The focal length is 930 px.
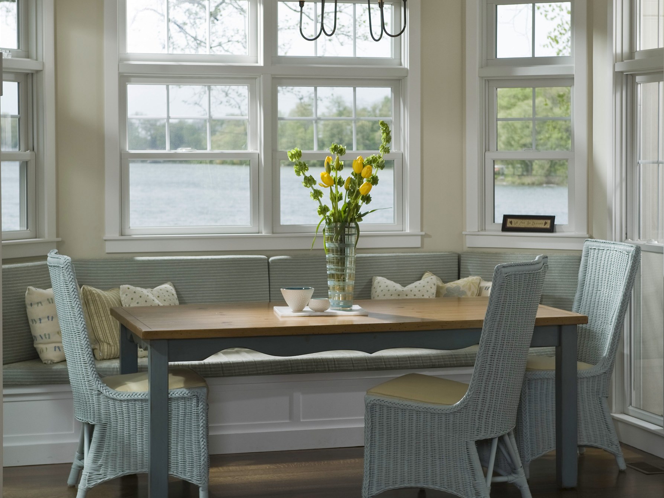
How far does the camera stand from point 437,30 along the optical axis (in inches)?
211

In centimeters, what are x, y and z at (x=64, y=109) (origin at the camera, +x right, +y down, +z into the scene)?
(-142, -74, 493)

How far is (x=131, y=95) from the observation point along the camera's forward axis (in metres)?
5.10

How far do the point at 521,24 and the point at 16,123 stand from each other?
285 centimetres

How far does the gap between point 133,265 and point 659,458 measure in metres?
2.81

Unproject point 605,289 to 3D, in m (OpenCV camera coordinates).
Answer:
(1.27, 0.19, 4.32)

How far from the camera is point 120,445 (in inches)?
146

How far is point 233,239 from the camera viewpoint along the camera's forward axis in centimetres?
517

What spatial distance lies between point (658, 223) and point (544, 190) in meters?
0.85

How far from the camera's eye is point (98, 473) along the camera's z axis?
3734mm

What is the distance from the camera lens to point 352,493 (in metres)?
3.92

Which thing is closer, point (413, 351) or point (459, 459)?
point (459, 459)

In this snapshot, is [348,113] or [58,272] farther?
[348,113]

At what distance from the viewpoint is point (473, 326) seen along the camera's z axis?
375 centimetres

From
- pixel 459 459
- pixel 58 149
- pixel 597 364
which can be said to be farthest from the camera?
pixel 58 149

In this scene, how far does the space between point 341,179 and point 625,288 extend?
1.36 metres

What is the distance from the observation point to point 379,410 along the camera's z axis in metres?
3.63

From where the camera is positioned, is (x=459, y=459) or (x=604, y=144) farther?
(x=604, y=144)

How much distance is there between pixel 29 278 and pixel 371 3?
250 centimetres

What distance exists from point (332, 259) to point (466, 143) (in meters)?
1.72

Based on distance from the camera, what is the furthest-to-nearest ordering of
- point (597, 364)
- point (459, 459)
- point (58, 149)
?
point (58, 149) > point (597, 364) > point (459, 459)

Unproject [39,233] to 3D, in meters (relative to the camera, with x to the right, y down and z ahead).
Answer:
(-1.54, -0.08, 4.89)

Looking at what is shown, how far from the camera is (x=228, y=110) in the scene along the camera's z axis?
5.23 metres
